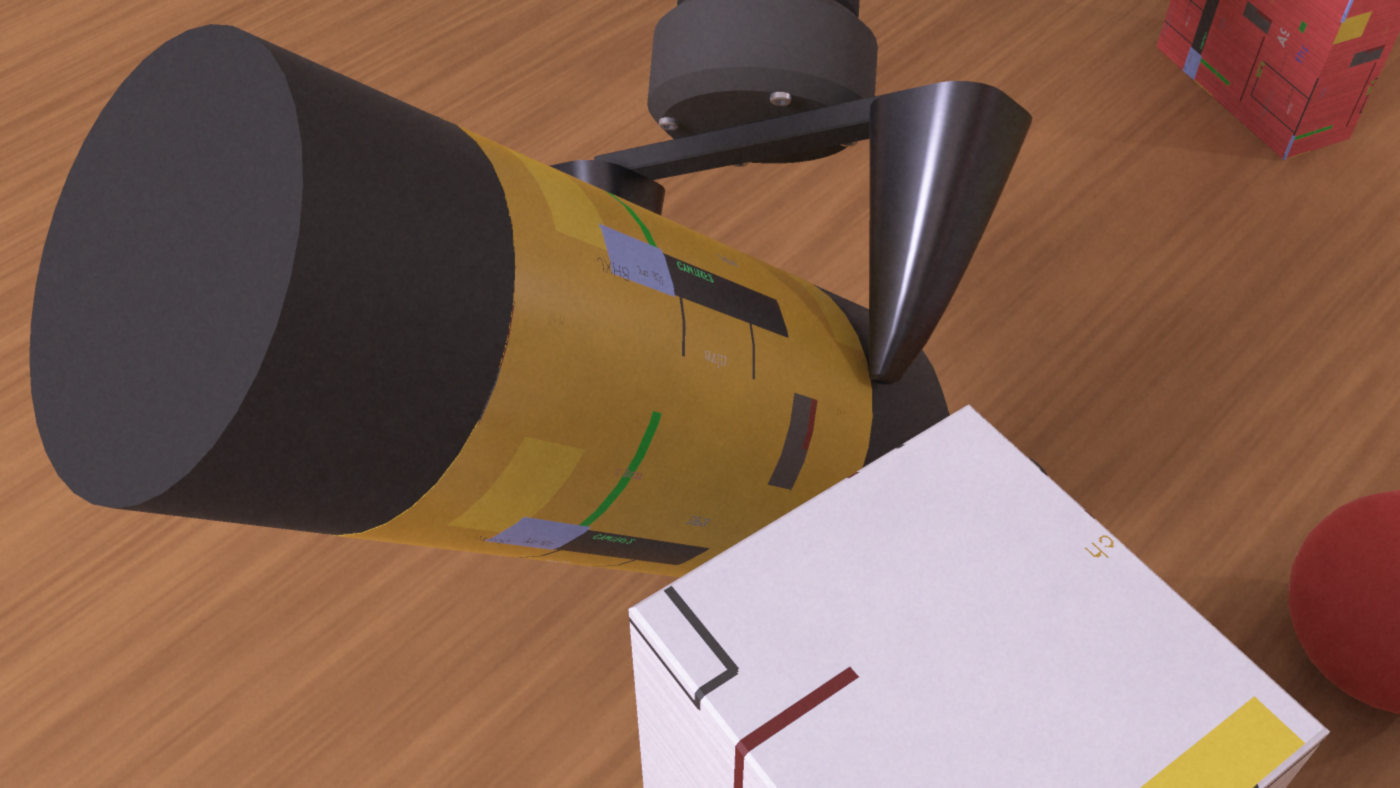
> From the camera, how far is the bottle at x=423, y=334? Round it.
8 inches
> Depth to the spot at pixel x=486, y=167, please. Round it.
9 inches
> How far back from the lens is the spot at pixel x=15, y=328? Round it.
20 inches
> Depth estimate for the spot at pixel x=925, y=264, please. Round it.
11 inches
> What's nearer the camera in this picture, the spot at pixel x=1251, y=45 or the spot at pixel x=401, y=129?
the spot at pixel x=401, y=129
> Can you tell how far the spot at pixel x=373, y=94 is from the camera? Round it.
8 inches
